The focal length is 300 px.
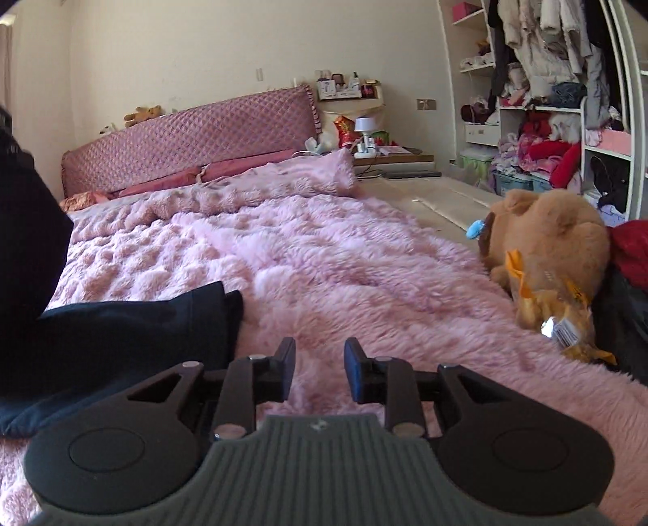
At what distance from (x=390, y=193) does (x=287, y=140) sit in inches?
43.69

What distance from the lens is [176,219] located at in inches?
27.22

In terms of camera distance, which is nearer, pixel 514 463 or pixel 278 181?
pixel 514 463

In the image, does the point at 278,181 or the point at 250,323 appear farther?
the point at 278,181

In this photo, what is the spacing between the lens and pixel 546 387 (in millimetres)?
129

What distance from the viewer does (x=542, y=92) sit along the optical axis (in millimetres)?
1127

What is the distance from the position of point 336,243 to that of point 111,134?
2176 mm

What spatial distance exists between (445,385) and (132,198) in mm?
1408

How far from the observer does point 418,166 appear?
127.3 cm

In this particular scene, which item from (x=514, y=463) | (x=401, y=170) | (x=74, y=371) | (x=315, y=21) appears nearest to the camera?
(x=514, y=463)

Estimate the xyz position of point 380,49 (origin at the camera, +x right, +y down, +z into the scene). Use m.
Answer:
(0.443, -1.645, 1.768)

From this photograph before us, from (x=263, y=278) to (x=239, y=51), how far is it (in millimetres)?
2173

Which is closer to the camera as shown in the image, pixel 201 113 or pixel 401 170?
pixel 401 170

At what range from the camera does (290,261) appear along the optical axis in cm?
32.9

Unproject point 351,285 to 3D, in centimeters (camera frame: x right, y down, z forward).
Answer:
(2.7, 1.1, 27.3)

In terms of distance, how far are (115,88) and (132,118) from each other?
1.207 ft

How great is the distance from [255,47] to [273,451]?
237.4 centimetres

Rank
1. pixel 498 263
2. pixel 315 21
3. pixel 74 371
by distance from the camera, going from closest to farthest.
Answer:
1. pixel 74 371
2. pixel 498 263
3. pixel 315 21

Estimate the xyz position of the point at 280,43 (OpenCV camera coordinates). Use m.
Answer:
(-0.283, -1.636, 1.701)

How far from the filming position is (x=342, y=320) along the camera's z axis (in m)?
0.229

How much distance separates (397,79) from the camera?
6.179 ft

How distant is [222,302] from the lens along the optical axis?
0.277m

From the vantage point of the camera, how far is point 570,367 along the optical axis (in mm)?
142
